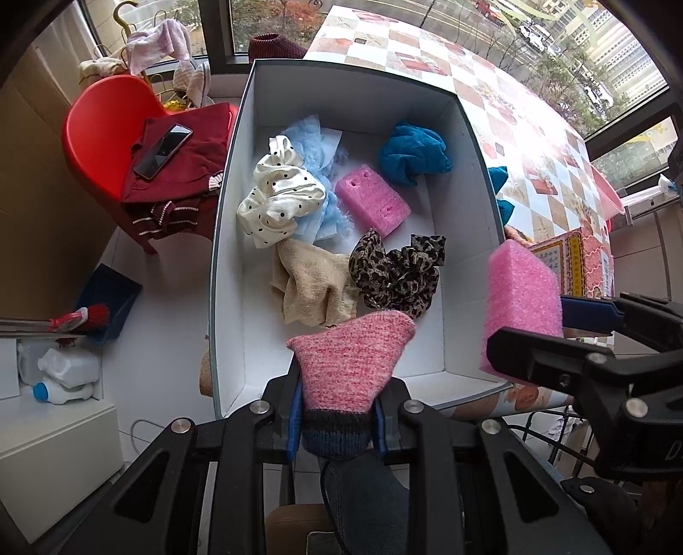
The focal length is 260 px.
Between point (x=384, y=170) and point (x=158, y=176), the one that lies farther from the camera is point (x=158, y=176).
The segment joining point (x=304, y=230) and point (x=256, y=219) has a length of 5.5 centimetres.
Measured from the camera, point (x=304, y=230) is 20.5 centimetres away.
Comparing point (x=129, y=211) with point (x=422, y=366), the nearer to the camera is point (x=422, y=366).
When point (x=456, y=273) and point (x=256, y=219) are compared by camera distance, the farther is point (x=456, y=273).
